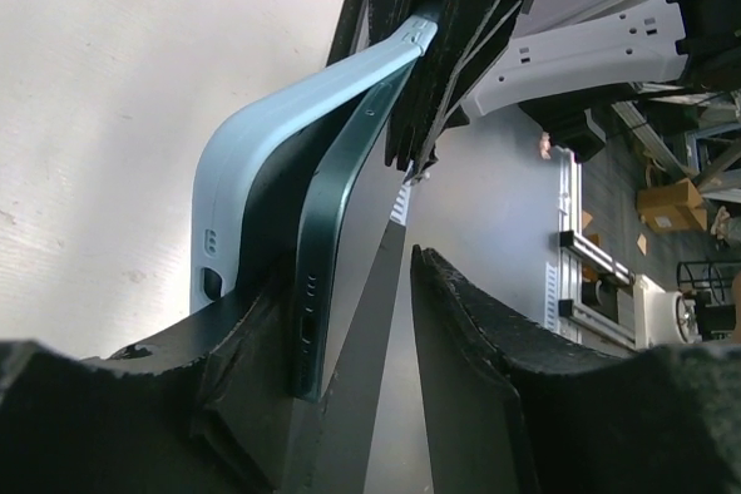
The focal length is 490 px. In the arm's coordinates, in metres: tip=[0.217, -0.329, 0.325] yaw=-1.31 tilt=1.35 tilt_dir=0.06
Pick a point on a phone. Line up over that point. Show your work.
Phone: at (352, 192)
Where the gripper would land: (93, 339)
Offset right in the picture: about -0.031 m (measured in the arm's xy plane; from this camera angle, the point appears right of the landing spot)
Offset up in the picture: about 0.002 m
Picture right, in the arm's axes = (cos(yaw), sin(yaw)) = (cos(-1.31), sin(-1.31)) = (0.258, -0.966)
Picture up, in the arm's axes = (-sin(yaw), cos(yaw)) = (0.966, 0.258)
Move = offset right * picture right + offset up * picture up = -0.031 * (0.258, -0.966) + 0.002 * (0.966, 0.258) = (-0.006, 0.030) m
New position = tip + move = (0.217, -0.329) + (-0.006, 0.030) = (0.211, -0.299) m
Distance to move = sqrt((-0.006)^2 + 0.030^2) = 0.031 m
Lined up to begin with (within 0.02 m)? 0.031 >= 0.02, so no
